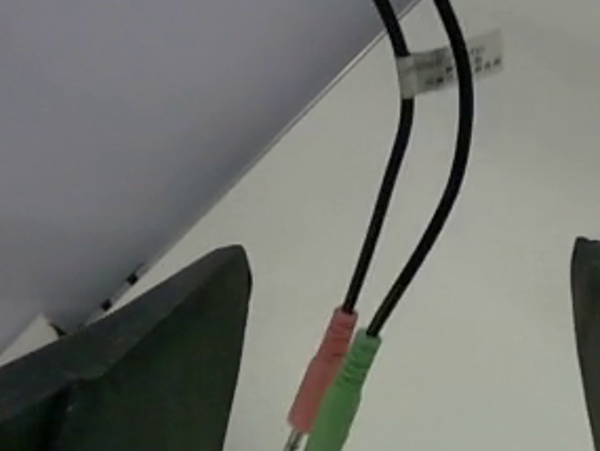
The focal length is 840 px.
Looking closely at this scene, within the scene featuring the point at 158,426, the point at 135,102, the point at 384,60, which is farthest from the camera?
the point at 135,102

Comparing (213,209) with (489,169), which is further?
(213,209)

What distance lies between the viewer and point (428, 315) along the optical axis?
464 mm

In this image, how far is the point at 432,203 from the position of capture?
1.705ft

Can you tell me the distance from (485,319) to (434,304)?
0.125 ft

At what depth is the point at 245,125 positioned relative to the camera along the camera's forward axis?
0.76m

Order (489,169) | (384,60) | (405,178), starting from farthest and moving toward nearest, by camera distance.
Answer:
(384,60) > (405,178) > (489,169)

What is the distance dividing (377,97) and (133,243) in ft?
0.86

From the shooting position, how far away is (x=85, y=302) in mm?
763

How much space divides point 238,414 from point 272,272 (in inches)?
4.12

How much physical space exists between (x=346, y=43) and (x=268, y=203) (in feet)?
0.68

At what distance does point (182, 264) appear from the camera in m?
0.66

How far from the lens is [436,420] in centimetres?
41.7

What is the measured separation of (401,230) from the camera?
0.52m

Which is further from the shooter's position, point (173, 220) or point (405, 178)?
point (173, 220)

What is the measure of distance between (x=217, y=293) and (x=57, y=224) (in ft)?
2.04

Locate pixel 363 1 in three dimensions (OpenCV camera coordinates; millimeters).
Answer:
(58, -207, 758)

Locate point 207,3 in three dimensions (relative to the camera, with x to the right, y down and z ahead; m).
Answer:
(-0.077, -0.187, 0.707)

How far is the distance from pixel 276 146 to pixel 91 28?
17.2cm

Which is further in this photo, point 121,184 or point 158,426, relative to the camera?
point 121,184

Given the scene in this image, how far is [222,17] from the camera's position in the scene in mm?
716

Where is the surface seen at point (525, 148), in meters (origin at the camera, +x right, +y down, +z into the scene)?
(0.137, -0.047, 0.495)

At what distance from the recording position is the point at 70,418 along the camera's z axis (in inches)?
3.37
